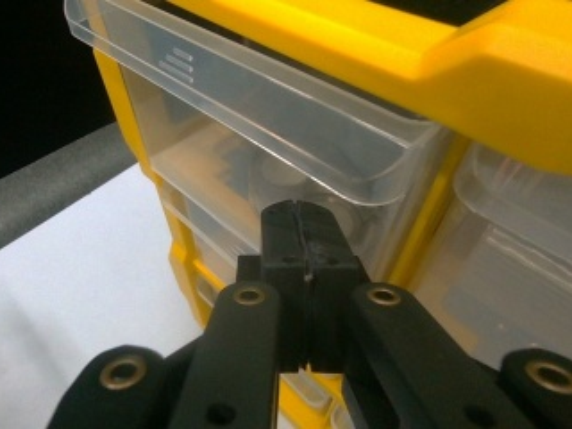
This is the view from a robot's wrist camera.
Depth to pixel [18, 33], please. Answer in a sentence.
Pixel [18, 33] is at a depth of 0.954 meters.
Which one is deeper in the image, pixel [113, 185] or pixel [385, 77]? Answer in a sentence.
Measured from the camera, the farther of pixel [385, 77] and pixel [113, 185] is pixel [113, 185].
camera to pixel [313, 235] distance pls
Answer in a sentence.
Looking through the camera, pixel [313, 235] is about 0.095 meters away.
How far back from the lens is pixel [190, 331]? Answer in a sentence.
The depth of pixel [190, 331] is 0.347 meters.
